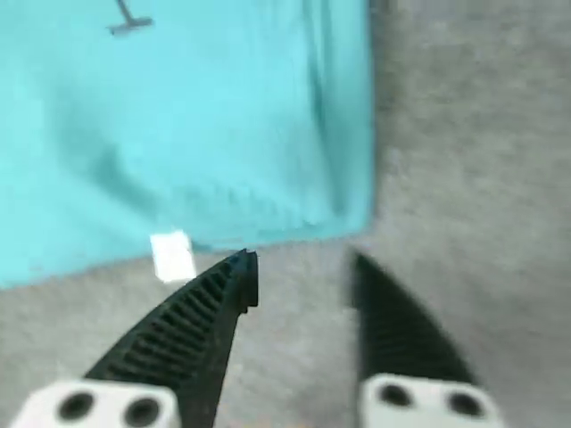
Q1. From where the camera stands, is the surface at (465, 109) or the surface at (173, 347) closer? Tell me briefly.
A1. The surface at (173, 347), it seems.

Q2. How far is the surface at (563, 135) from where the picture was taken? Round it. Tell me briefly.
A2. Around 16 cm.

Q3. Which of the surface at (235, 308) or the surface at (533, 197) is the shorter distance from the camera? Answer in a sentence.
A3. The surface at (235, 308) is in front.

Q4. What's the spatial distance between the surface at (465, 109) and the surface at (173, 347)? Round it. Tell me briefly.
A4. 14 cm

